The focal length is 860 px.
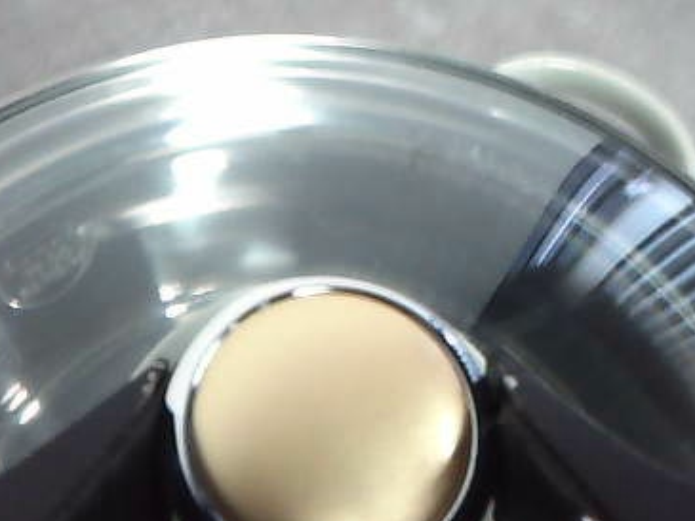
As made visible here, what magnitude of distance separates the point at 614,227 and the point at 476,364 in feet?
0.35

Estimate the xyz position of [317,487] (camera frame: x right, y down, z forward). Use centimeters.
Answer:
(-0.4, 2.8, 10.9)

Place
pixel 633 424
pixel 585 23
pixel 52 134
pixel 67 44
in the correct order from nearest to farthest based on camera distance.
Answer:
1. pixel 52 134
2. pixel 633 424
3. pixel 67 44
4. pixel 585 23

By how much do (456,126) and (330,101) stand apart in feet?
0.11

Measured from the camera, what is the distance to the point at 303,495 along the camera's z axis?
0.11 metres

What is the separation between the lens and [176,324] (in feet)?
0.74

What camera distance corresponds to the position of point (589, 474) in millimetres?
96

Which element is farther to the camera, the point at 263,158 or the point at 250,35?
the point at 250,35

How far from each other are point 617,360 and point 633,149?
2.17 inches

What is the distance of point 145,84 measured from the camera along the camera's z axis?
0.21 meters

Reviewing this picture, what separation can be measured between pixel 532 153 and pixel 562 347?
0.05m

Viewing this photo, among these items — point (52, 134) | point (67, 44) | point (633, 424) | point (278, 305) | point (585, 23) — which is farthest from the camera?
point (585, 23)

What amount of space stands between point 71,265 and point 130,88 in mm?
47

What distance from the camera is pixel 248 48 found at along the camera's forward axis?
22.1cm

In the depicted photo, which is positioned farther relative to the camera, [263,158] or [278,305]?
[263,158]

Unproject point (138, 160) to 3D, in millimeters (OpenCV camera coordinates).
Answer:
(-53, -25, 217)

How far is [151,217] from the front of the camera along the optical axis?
8.67 inches

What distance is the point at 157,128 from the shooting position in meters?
0.22

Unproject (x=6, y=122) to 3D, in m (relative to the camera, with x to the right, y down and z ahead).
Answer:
(-0.082, -0.033, 0.204)

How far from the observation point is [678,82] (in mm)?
416

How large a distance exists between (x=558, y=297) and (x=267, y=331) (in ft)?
0.43

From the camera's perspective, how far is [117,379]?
0.22m

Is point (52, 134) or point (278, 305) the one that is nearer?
point (278, 305)
